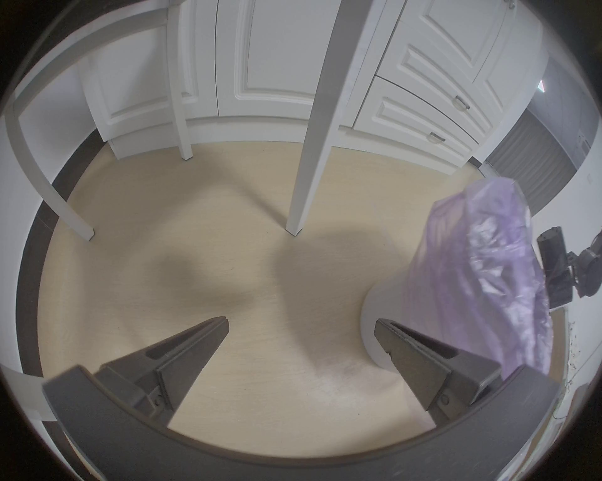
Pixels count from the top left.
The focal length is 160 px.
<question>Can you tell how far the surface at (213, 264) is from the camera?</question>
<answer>About 252 millimeters from the camera.</answer>
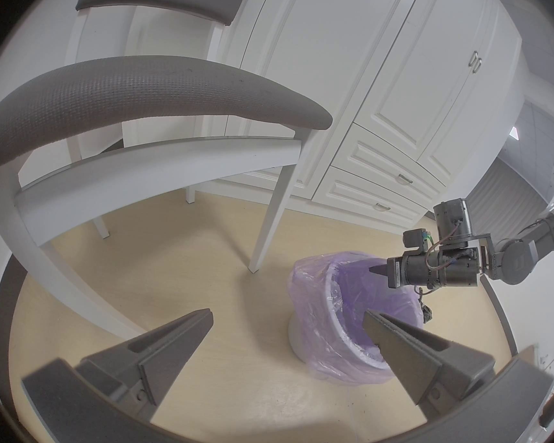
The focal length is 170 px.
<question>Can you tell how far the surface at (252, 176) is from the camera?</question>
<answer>About 642 millimeters from the camera.</answer>
